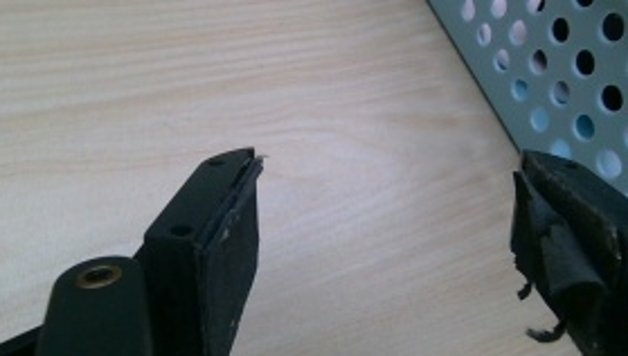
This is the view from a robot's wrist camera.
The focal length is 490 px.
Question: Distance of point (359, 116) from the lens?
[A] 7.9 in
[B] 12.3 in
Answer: A

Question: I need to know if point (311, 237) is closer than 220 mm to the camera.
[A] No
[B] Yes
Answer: B

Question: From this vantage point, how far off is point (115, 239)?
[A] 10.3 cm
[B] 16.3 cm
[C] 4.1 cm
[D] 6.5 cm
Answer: B

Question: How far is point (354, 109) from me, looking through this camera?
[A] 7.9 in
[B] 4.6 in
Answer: A

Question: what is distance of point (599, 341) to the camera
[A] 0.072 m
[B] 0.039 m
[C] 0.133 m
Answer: A

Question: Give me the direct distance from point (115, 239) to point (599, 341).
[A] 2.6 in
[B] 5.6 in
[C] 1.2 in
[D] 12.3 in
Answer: B

